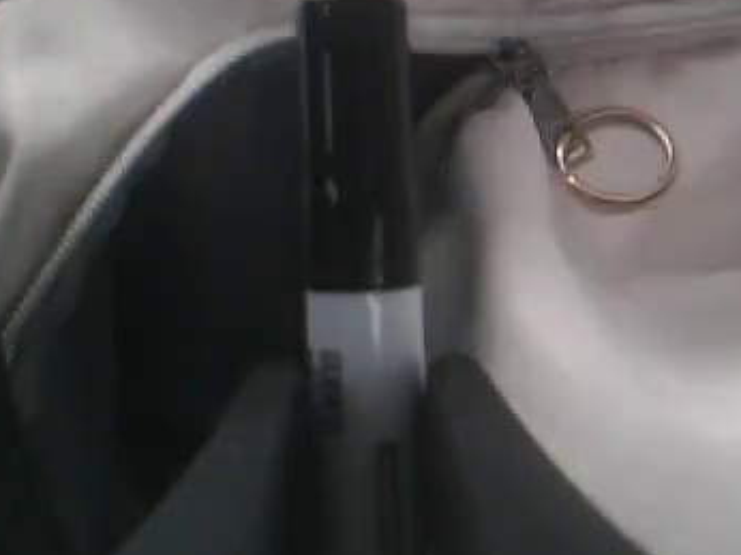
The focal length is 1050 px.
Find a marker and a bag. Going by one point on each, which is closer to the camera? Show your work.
Marker: at (365, 335), depth ~ 10.8 cm
Bag: at (679, 346), depth ~ 23.3 cm
Depths: 10.8 < 23.3
Answer: marker
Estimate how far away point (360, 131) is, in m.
0.110
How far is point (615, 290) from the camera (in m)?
0.244
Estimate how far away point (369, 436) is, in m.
0.107
